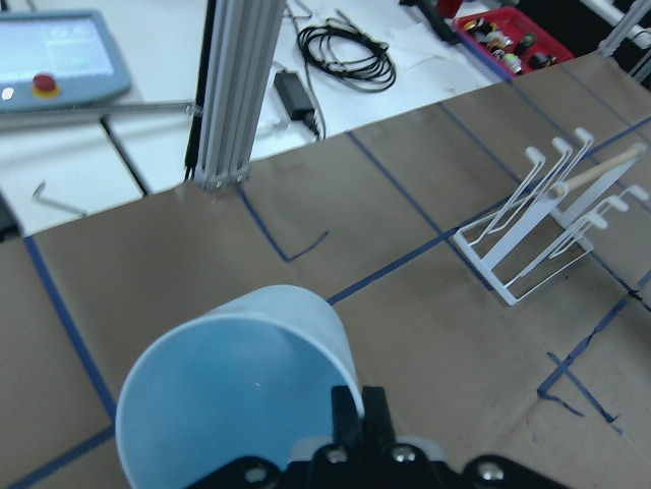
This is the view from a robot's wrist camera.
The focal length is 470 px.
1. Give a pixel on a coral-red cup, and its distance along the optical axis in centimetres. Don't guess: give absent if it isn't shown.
absent
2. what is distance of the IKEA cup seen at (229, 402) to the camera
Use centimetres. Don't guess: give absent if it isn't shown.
~20.0 centimetres
